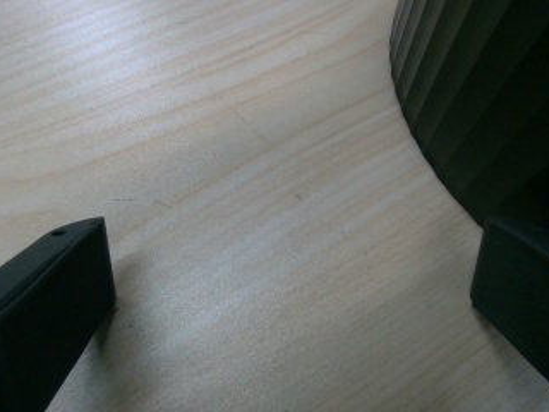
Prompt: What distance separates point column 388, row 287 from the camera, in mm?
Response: Depth: 100 millimeters.

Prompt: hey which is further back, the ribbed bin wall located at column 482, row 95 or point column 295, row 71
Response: I think point column 295, row 71.

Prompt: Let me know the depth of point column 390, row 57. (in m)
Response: Looks like 0.136 meters.

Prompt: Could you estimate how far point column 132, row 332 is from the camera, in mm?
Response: Roughly 93 millimeters.

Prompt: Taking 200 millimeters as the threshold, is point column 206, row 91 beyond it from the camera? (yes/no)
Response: No.

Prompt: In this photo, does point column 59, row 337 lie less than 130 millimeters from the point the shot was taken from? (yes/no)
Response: Yes.

